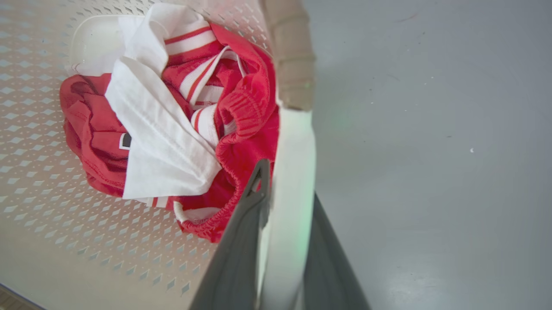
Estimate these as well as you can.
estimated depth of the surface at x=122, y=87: 16.4cm
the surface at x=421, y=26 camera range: 20.6cm
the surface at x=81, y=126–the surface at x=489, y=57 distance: 41.3cm
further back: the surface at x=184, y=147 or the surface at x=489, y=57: the surface at x=489, y=57
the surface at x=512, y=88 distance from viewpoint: 20.0cm
